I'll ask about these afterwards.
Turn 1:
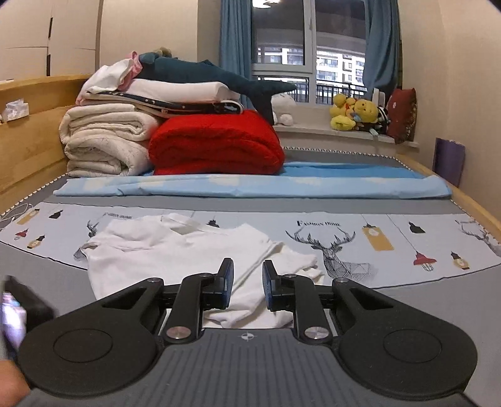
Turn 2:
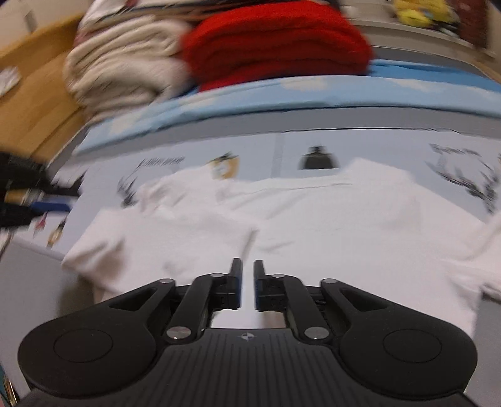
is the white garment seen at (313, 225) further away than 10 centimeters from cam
yes
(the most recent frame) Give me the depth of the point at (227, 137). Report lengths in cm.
47.0 centimeters
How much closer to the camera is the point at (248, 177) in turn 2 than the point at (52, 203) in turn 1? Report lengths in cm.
37.2 centimeters
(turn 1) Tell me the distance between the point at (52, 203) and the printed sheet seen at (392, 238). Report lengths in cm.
123.7 centimeters
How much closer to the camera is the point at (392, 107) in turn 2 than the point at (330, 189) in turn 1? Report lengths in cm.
36.4 centimeters
